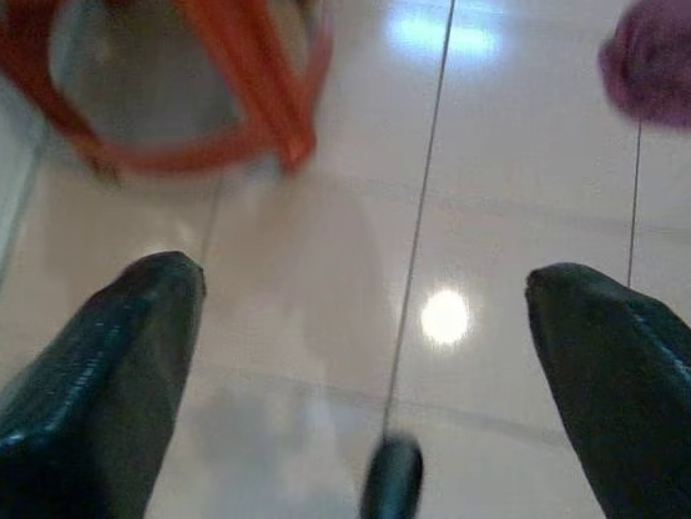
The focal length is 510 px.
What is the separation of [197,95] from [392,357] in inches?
19.71

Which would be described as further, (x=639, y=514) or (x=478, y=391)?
(x=478, y=391)

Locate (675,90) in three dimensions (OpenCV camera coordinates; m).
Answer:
(0.451, -0.231, 0.684)

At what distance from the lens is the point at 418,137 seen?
70.4 cm

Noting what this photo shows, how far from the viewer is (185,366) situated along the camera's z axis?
9.1 centimetres

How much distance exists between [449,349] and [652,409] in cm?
58.8

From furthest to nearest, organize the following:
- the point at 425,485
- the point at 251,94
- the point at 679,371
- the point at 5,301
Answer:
the point at 5,301 → the point at 425,485 → the point at 251,94 → the point at 679,371

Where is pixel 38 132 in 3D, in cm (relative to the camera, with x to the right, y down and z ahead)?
(-47.5, -19.6, 77.3)

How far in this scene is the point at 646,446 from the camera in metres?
0.07

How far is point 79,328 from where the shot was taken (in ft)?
0.22

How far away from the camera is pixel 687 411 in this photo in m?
0.06

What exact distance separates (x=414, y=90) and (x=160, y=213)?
41.4 centimetres

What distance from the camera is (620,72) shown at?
69.8cm

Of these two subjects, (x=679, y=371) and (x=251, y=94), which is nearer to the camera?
(x=679, y=371)

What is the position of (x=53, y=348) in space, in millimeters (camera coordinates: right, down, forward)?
(-37, 11, 65)

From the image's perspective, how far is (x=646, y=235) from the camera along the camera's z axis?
25.61 inches

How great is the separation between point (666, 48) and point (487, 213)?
0.35 meters

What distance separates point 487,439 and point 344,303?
0.789ft

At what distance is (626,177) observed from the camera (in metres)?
0.67

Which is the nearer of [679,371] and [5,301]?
[679,371]

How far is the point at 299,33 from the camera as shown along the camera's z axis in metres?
0.77

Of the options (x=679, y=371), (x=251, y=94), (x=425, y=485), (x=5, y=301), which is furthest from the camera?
(x=5, y=301)

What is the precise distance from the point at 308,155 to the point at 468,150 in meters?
0.22
